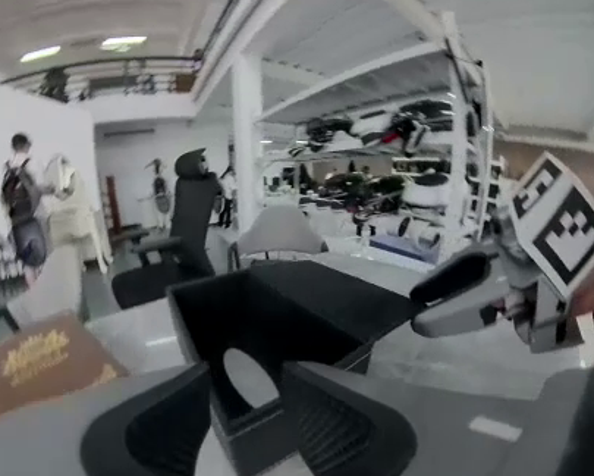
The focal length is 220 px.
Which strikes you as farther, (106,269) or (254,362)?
(106,269)

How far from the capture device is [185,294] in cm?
25.3

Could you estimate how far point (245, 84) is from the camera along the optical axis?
2192mm

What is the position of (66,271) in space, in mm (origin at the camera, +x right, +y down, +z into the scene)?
(-756, 99, 487)

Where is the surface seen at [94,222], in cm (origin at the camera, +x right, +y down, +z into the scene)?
(-238.9, -23.6, 197.6)

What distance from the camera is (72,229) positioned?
183.5 cm

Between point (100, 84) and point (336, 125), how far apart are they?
5.050m

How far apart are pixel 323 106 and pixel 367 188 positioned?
96.5cm

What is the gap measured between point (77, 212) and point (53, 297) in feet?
7.855

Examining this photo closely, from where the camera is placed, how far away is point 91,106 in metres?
2.692

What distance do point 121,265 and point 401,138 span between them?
10.652 ft

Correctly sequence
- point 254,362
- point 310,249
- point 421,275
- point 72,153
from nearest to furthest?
1. point 254,362
2. point 421,275
3. point 310,249
4. point 72,153

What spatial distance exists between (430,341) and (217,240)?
389.2cm

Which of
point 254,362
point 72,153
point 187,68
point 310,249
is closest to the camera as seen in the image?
point 254,362

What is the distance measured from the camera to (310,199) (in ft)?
5.594

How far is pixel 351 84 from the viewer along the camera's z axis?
1341 millimetres

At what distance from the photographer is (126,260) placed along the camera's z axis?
98.97 inches

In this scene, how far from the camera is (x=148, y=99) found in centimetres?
333.8

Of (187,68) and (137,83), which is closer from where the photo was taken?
(137,83)

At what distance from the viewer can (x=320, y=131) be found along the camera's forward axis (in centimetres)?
154.8

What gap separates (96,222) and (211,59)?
2.785 metres

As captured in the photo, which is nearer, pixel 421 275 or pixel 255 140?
pixel 421 275

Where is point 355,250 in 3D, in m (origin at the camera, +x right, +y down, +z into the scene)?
(0.528, 0.108, 2.011)
